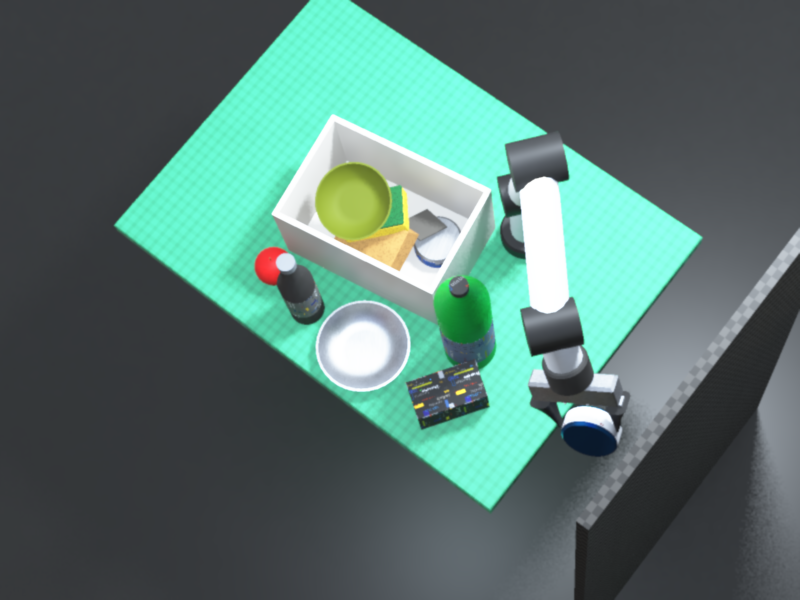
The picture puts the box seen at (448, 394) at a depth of 2.65 m.
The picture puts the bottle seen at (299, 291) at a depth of 2.64 m.
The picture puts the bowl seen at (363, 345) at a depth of 2.76 m.
